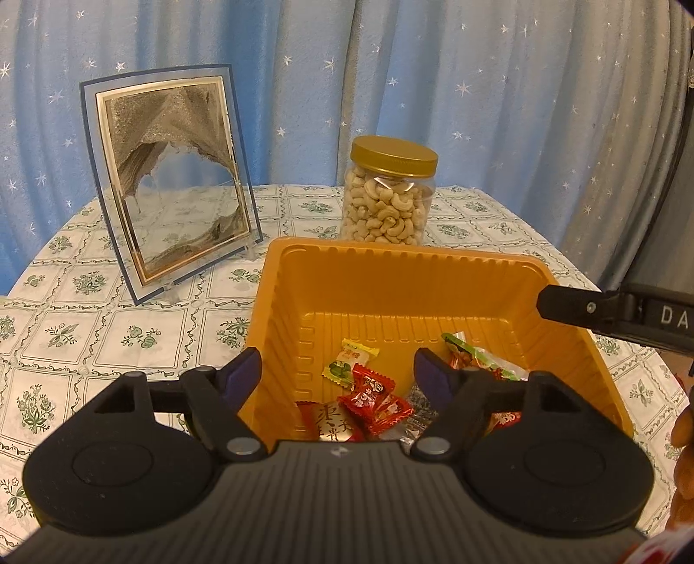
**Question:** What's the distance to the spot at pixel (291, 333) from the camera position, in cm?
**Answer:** 26 cm.

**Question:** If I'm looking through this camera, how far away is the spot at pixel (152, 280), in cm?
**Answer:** 28 cm.

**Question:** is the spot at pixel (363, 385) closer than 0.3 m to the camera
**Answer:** Yes.

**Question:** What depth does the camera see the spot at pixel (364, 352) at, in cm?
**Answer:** 26 cm.

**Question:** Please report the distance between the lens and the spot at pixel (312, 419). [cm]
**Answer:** 20 cm.

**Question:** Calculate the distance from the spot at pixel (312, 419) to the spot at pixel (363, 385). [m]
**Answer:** 0.04 m.

